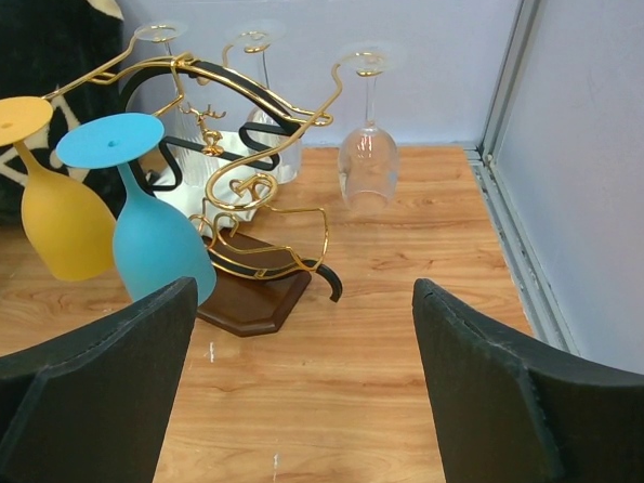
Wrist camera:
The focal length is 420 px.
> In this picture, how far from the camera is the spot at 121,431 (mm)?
94 mm
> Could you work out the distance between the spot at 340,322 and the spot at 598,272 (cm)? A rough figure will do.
30 cm
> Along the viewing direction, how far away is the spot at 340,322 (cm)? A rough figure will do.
51 cm
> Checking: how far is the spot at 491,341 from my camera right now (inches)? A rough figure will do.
4 in
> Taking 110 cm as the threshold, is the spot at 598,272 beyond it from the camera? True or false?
false
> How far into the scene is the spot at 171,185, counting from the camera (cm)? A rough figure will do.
48 cm
